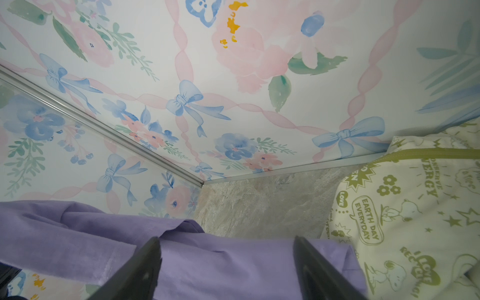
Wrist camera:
Operator: Compute the distance along the gripper's forward axis from the finger tips to the cloth seen at (405, 214).
Robot: Approx. 13.2 centimetres.
Operator: left or right for the cloth seen at (405, 214)
Robot: Right.
